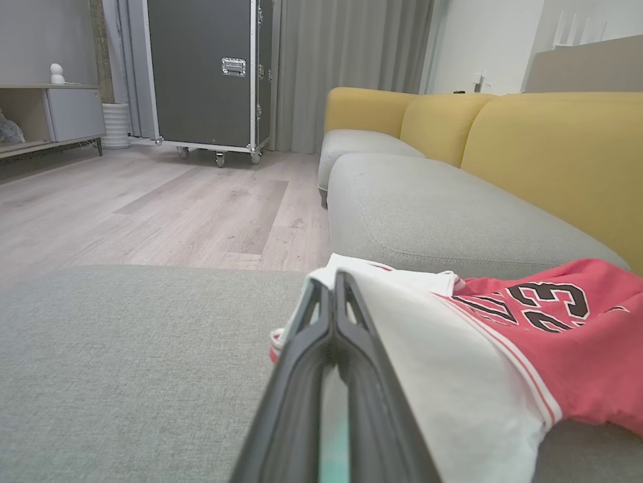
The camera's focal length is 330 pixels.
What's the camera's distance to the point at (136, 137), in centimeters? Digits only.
341.1
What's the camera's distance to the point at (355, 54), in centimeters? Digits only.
321.7
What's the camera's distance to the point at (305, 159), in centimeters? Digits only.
311.7
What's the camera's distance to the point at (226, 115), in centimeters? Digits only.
237.0
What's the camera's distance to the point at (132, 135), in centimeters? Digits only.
339.7
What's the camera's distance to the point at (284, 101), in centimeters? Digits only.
335.6
